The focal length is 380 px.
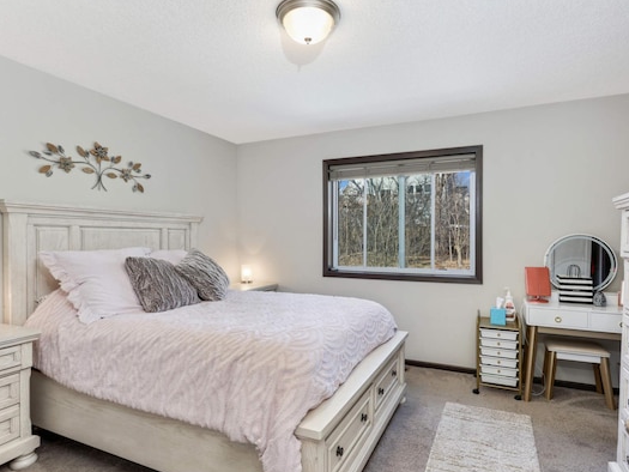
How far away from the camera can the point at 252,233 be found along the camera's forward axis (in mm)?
4481

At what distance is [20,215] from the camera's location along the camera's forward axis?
248 centimetres

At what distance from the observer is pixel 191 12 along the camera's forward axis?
76.8 inches

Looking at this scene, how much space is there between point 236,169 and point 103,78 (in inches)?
75.7

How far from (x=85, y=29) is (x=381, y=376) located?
262cm

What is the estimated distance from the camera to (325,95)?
303 cm

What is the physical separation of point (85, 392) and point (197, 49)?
2061 millimetres

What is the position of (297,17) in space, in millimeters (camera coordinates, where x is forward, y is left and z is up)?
(1867, 81, 1070)

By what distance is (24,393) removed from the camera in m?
2.15

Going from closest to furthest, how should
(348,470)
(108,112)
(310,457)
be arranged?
(310,457), (348,470), (108,112)

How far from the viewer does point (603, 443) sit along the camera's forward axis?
2242 millimetres

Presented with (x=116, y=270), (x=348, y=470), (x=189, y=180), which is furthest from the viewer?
(x=189, y=180)

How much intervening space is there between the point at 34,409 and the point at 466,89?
368cm

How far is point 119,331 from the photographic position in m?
2.06

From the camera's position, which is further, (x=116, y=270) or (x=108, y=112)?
(x=108, y=112)

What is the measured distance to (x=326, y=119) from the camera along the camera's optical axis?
3626 millimetres

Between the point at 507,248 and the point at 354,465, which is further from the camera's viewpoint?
the point at 507,248

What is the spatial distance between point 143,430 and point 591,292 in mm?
3192

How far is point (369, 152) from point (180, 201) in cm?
197

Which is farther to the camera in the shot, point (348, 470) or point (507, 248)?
point (507, 248)

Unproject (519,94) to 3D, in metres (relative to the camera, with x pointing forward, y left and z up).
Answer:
(2.97, -1.63, 1.12)

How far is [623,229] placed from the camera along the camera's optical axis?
184cm

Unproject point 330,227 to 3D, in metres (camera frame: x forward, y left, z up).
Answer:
(4.09, -0.17, 0.10)
